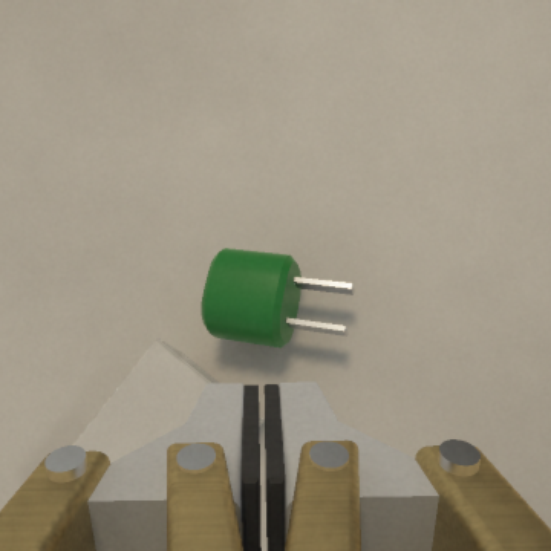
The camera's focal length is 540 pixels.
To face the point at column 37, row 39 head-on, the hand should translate 4.0 inches to the left and 2.6 inches up.
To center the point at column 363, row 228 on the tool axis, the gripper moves 1.3 inches to the right and 0.2 inches up.
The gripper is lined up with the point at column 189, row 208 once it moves 1.0 inches to the left and 0.3 inches up.
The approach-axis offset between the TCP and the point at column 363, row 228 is 4.0 inches.
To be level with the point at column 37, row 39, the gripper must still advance 7.9 inches.
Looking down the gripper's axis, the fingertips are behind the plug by 2.7 inches.
